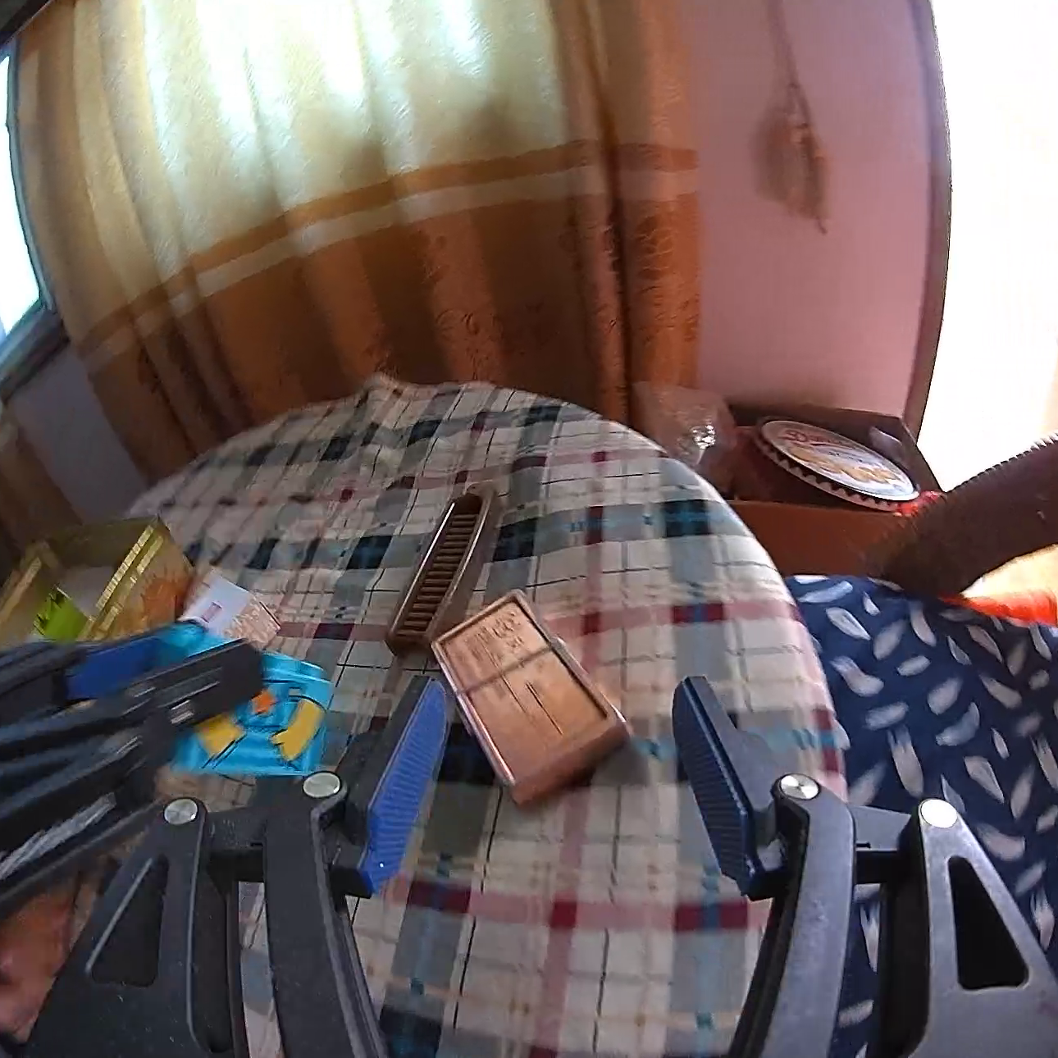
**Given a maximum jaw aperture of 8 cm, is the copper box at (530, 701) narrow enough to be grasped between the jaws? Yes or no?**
Yes

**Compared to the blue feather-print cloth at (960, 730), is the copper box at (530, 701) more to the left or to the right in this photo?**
Left

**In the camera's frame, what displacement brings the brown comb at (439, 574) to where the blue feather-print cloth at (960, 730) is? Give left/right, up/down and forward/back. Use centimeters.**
Right: 25.5 cm, down: 8.0 cm and back: 3.3 cm

